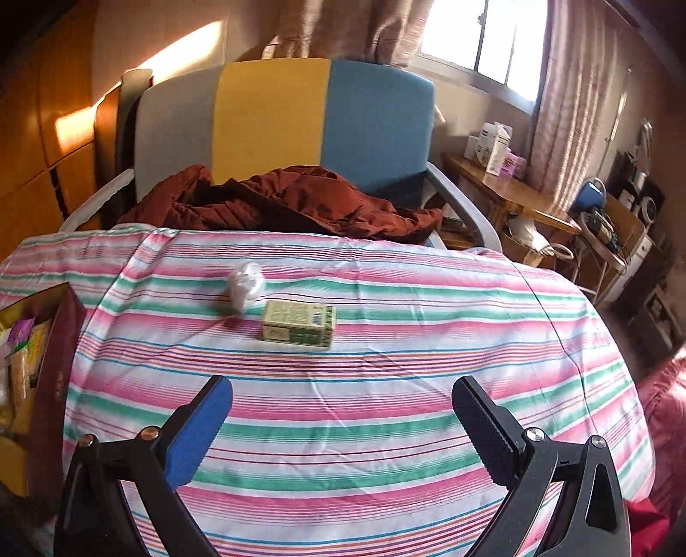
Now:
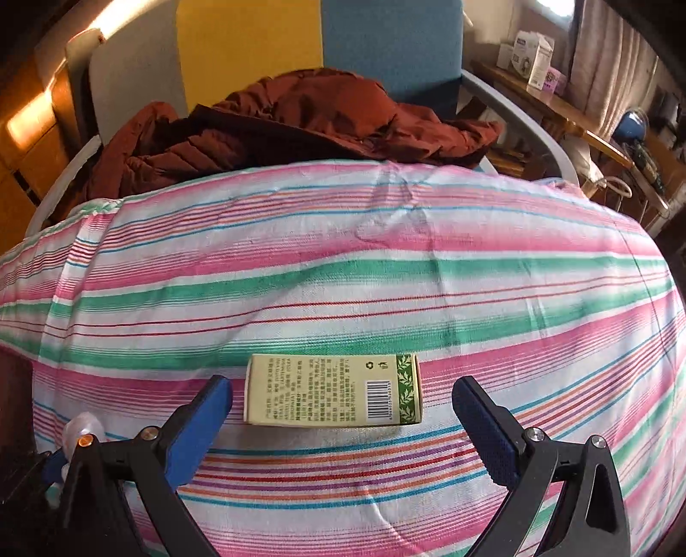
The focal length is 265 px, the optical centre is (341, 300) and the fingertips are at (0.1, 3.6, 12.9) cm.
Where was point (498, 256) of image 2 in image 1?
[397, 285]
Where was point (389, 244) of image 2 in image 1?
[335, 274]
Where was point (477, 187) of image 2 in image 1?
[396, 251]
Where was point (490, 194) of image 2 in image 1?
[403, 255]
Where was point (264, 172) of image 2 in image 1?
[274, 234]
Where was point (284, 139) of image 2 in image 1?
[286, 216]
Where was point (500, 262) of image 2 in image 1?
[398, 288]
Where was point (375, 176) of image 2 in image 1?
[335, 243]
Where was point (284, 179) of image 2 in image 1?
[286, 240]
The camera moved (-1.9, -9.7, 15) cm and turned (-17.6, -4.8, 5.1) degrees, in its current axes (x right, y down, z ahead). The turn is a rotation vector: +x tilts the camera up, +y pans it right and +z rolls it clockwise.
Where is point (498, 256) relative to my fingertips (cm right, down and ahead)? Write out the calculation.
Match in image 1: (397, 285)
Lens distortion: too large to triangulate
Estimated depth ≈ 16.5 cm
Right of the camera ≈ 11.3 cm
Down from the camera ≈ -3.1 cm
Offset = (right, down, depth) − fingertips = (11.3, -3.1, 16.5) − (0.1, 3.6, 12.9) = (11.2, -6.7, 3.6) cm
Between the fingers? no
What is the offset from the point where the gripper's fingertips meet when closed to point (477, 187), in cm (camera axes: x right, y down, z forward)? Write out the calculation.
Match in image 1: (396, 251)
Lens distortion: too large to triangulate
Estimated depth ≈ 19.9 cm
Right of the camera ≈ 12.2 cm
Down from the camera ≈ -10.2 cm
Offset = (right, down, depth) − fingertips = (12.2, -10.2, 19.9) − (0.1, 3.6, 12.9) = (12.1, -13.8, 7.0) cm
Between the fingers? no
